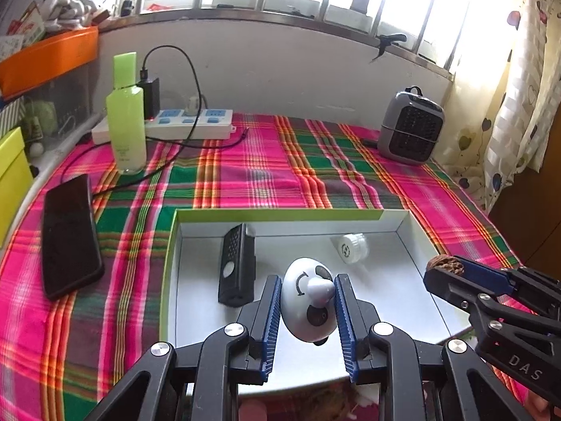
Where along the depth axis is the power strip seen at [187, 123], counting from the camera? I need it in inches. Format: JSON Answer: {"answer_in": 13.0}
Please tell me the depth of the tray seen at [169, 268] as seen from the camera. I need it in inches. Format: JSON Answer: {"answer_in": 6.1}
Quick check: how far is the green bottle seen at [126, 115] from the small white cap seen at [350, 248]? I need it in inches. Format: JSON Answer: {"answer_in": 11.3}
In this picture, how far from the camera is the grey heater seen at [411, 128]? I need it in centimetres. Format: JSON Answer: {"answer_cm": 39.1}
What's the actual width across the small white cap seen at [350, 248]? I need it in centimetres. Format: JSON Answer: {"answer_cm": 3.0}
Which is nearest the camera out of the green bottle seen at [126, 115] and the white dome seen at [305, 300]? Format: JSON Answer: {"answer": "white dome"}
